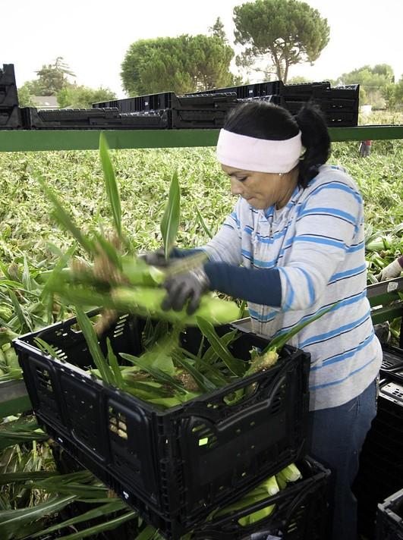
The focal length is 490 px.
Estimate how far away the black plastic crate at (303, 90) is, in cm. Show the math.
Opposite edges: (282, 91), (330, 89)
Real size ≈ 18.7 cm
Apparent size = sqrt((330 - 282)^2 + (91 - 89)^2) = 48 px
Depth = focal length * real size / apparent size = 490 * 18.7 / 48 = 190.9 cm
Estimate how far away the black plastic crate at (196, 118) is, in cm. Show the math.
Opposite edges: (172, 119), (225, 119)
Real size ≈ 18.0 cm
Apparent size = 225 - 172 = 53 px
Depth = focal length * real size / apparent size = 490 * 18.0 / 53 = 166.4 cm
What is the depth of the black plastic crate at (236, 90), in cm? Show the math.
Opposite edges: (185, 96), (283, 83)
Real size ≈ 38.4 cm
Apparent size = sqrt((283 - 185)^2 + (96 - 83)^2) = 99 px
Depth = focal length * real size / apparent size = 490 * 38.4 / 99 = 190.1 cm
